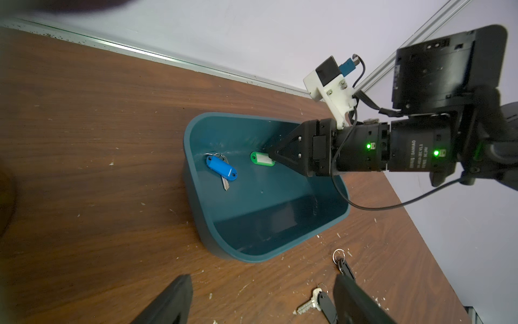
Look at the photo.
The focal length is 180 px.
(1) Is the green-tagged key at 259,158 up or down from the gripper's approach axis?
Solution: down
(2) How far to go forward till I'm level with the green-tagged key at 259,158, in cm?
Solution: 22.8
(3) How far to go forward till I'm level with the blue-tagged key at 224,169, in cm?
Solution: 17.4
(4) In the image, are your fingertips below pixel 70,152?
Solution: yes
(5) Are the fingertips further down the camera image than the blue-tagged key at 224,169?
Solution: yes
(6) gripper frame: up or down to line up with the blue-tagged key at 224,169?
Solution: down
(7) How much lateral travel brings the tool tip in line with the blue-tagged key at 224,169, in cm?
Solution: 5.1 to the left
